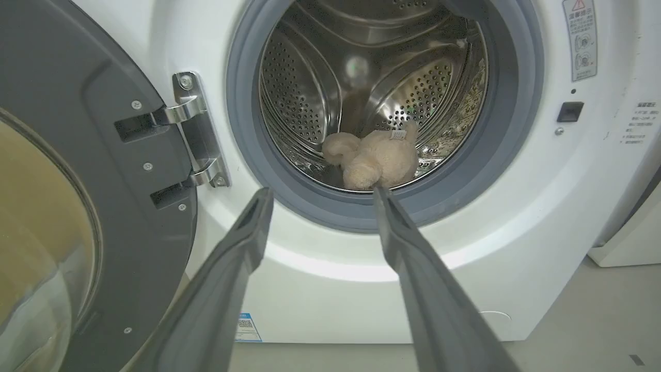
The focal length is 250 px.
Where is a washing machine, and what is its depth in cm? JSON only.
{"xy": [179, 99], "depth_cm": 27.3}
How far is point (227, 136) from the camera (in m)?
0.302
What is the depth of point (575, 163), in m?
0.286
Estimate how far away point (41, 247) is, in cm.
15.4
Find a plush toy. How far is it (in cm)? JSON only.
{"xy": [384, 169], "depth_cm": 39.9}
